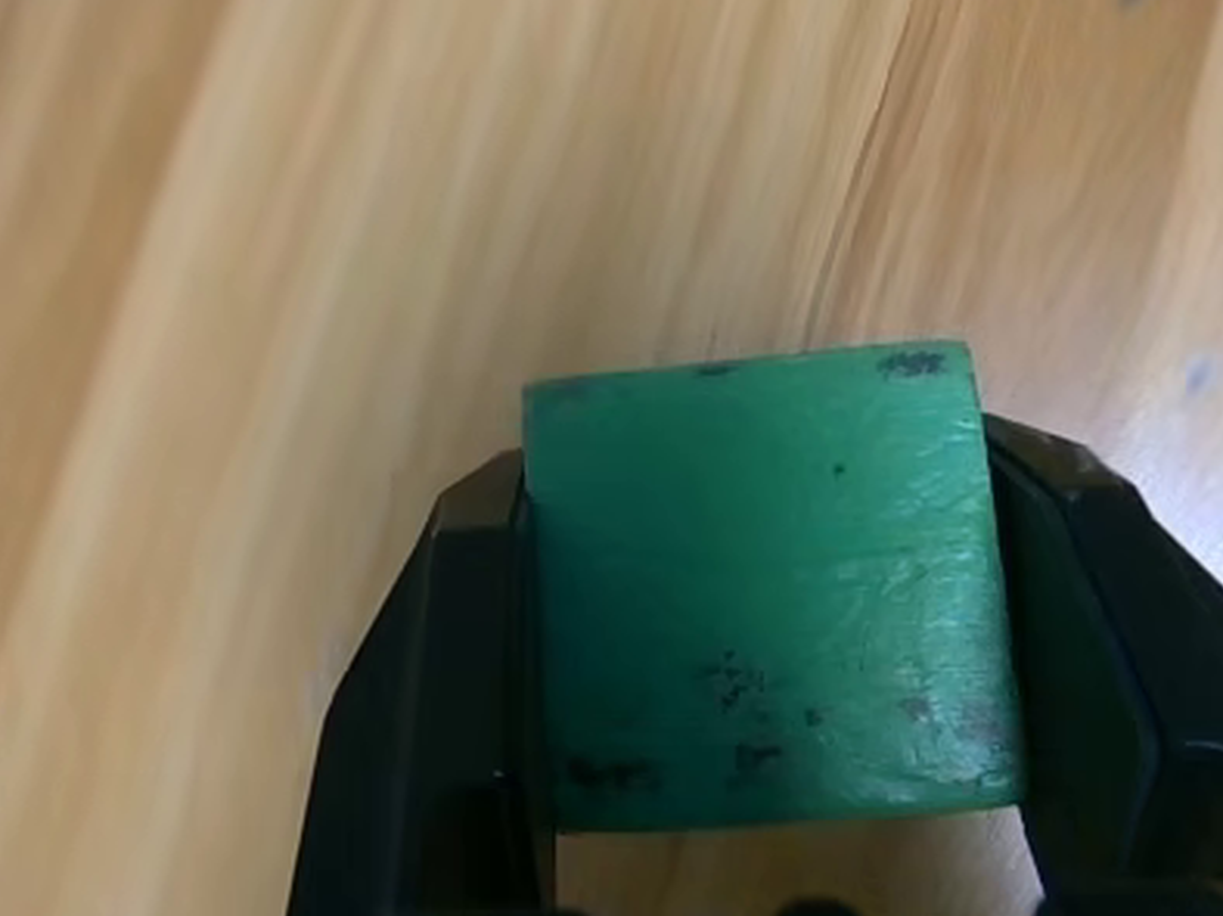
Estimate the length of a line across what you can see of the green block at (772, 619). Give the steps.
Real size ≈ 3.9 cm
Opposite edges: (747, 362), (792, 816)
Size in the image = √((792 − 747)² + (816 − 362)²) = 456 px
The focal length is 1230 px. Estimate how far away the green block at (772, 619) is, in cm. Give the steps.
Depth = focal length × real size / size in the image = 1230 × 3.9 / 456 = 10.5 cm
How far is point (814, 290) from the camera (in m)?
0.169
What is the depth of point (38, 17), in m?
0.203
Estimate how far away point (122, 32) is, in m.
0.200
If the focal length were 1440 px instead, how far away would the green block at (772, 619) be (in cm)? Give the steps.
Depth = focal length × real size / size in the image = 1440 × 3.9 / 456 = 12.3 cm
